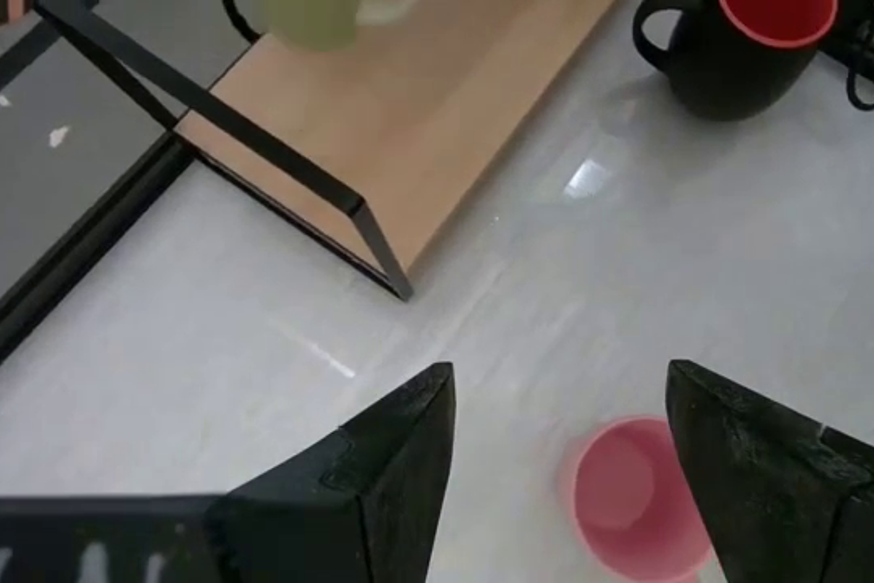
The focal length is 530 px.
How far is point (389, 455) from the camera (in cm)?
6.7
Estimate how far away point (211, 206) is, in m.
0.402
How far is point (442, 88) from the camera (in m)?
0.388
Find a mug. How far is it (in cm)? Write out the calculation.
Location: (732, 62)
Endpoints: (644, 59), (811, 59)
Span in the image = 811 − 644 = 167 px
Actual span ≈ 12.4 cm
Distance = focal length × actual span ÷ span in the image = 530 × 12.4 ÷ 167 = 39.4 cm
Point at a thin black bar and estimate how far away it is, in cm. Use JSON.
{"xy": [110, 49], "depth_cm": 23.2}
